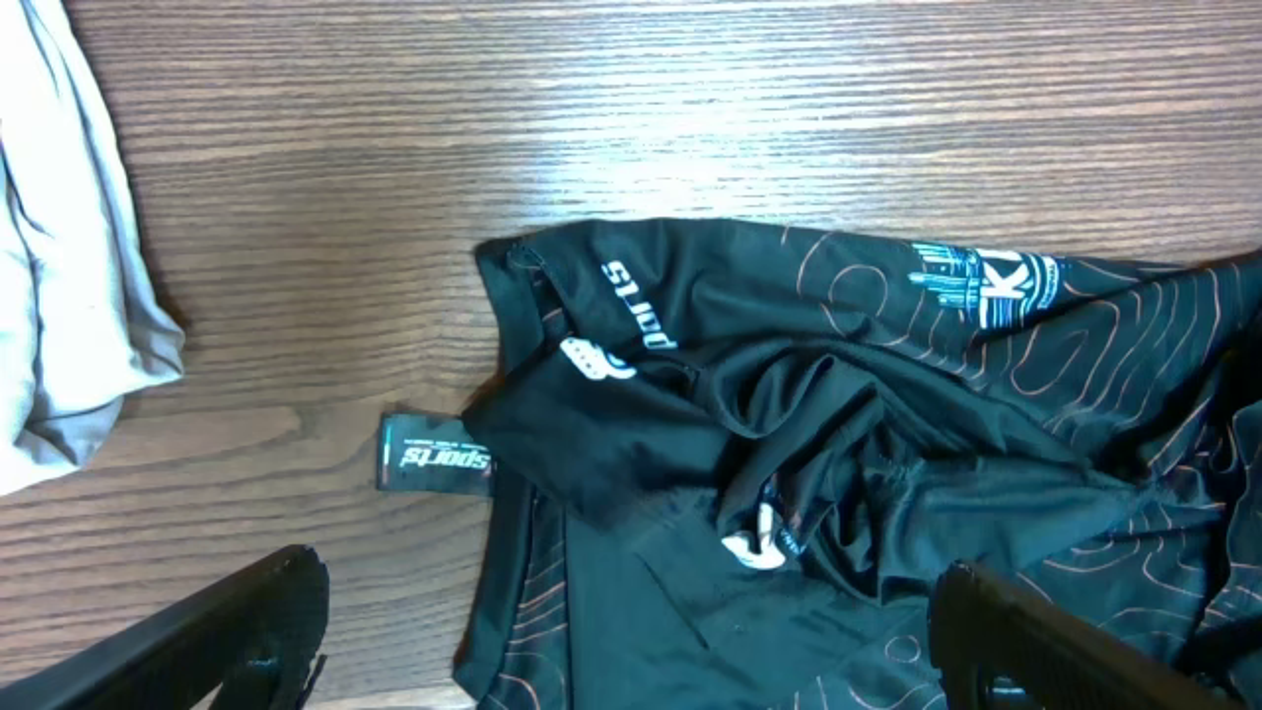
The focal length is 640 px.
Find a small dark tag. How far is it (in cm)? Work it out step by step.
Location: (436, 462)
Edge pixels: (380, 450), (490, 457)
Apparent size = √((490 − 380)² + (457 − 450)²) = 110 px
Actual size ≈ 4.1 cm
Depth = focal length × actual size ÷ apparent size = 640 × 4.1 ÷ 110 = 23.9 cm
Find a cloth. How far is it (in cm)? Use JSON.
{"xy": [89, 336], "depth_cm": 18.9}
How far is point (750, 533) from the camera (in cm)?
25.5
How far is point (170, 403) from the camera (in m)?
0.23
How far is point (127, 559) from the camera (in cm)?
23.5
